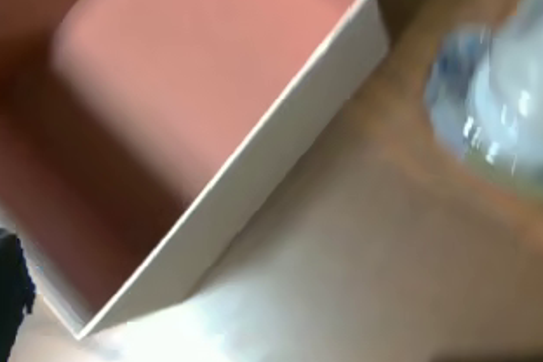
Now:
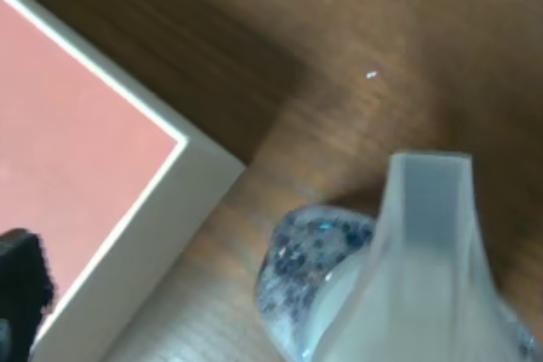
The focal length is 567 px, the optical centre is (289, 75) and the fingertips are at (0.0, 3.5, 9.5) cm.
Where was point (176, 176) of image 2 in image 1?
[357, 21]
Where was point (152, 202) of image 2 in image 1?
[340, 38]
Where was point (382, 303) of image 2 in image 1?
[538, 41]
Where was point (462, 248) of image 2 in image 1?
out of view
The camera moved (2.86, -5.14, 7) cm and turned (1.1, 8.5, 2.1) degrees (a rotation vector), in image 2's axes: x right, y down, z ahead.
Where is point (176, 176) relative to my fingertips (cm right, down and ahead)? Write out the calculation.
Match in image 1: (357, 21)
Lens distortion: small
Without the rotation = (357, 21) rotated by (-1.1, -8.5, -2.1) degrees = (271, 31)
Shift in y = 31 − 176 = -145 px
Pixels from centre = 31 − 75 = -44 px
Depth = (focal length × move down − pixels from centre × move ahead) ÷ shift = (567 × (-5.14) − (-44) × 7) ÷ (-145) = (-2914.38 − (-308)) ÷ (-145) = -2606.38 ÷ (-145) = 18.0 cm
Right of the camera = (x − centre x) × depth ÷ focal length = (176 − 289) × 18.0 ÷ 567 = -3.6 cm
Down from the camera = (y − centre y) × depth ÷ focal length = (176 − 75) × 18.0 ÷ 567 = 3.2 cm
From the fingertips = (right, down, depth) − fingertips = (-3.6, 3.2, 18.0) − (0.0, 3.5, 9.5) = (-3.6, -0.3, 8.5) cm
Would the fingertips close on that exact spot? no
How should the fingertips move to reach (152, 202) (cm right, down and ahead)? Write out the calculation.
Match in image 1: (340, 38)
Lens distortion: small
Without the rotation = (340, 38) rotated by (-1.1, -8.5, -2.1) degrees = (255, 49)
Shift in y = 49 − 202 = -153 px
Pixels from centre = 49 − 75 = -26 px
Depth = (focal length × move down − pixels from centre × move ahead) ÷ shift = (567 × (-5.14) − (-26) × 7) ÷ (-153) = (-2914.38 − (-182)) ÷ (-153) = -2732.38 ÷ (-153) = 17.9 cm
Right of the camera = (x − centre x) × depth ÷ focal length = (152 − 289) × 17.9 ÷ 567 = -4.3 cm
Down from the camera = (y − centre y) × depth ÷ focal length = (202 − 75) × 17.9 ÷ 567 = 4.0 cm
From the fingertips = (right, down, depth) − fingertips = (-4.3, 4.0, 17.9) − (0.0, 3.5, 9.5) = (-4.3, 0.5, 8.4) cm
Would the fingertips close on that exact spot? no
